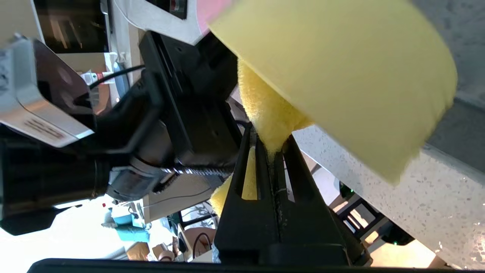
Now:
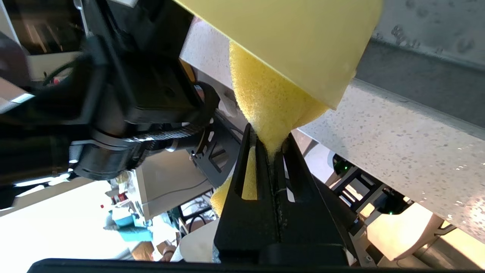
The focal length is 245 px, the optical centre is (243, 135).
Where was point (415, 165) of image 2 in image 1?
[433, 213]
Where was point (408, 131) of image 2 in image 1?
[429, 178]
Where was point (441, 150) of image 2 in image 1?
[463, 203]
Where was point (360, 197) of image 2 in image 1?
[365, 224]
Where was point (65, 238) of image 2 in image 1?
[63, 231]
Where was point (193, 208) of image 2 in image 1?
[193, 214]
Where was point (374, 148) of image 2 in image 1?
[391, 190]
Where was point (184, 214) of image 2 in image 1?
[183, 219]
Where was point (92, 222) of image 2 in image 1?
[91, 217]
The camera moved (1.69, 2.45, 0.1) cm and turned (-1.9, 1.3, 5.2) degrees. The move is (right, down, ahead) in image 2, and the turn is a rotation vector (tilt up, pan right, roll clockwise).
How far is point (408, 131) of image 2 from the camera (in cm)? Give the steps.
Match in image 1: (429, 178)
Lens distortion: small
Without the rotation = (429, 178) rotated by (1.9, -1.3, -5.2) degrees = (422, 153)
Disparity in y = 153 - 131 = 22 px
Pixels from centre = 153 - 135 = 18 px
Depth = (focal length · move down - pixels from centre · move ahead) / disparity = (245 · 2.45 - 18 · 0.1) / 22 = (600.25 - 1.8) / 22 = 598.45 / 22 = 27.2 cm
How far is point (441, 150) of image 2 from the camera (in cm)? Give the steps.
Match in image 1: (463, 203)
Lens distortion: small
Without the rotation = (463, 203) rotated by (1.9, -1.3, -5.2) degrees = (456, 174)
Disparity in y = 174 - 150 = 24 px
Pixels from centre = 174 - 135 = 39 px
Depth = (focal length · move down - pixels from centre · move ahead) / disparity = (245 · 2.45 - 39 · 0.1) / 24 = (600.25 - 3.9) / 24 = 596.35 / 24 = 24.8 cm
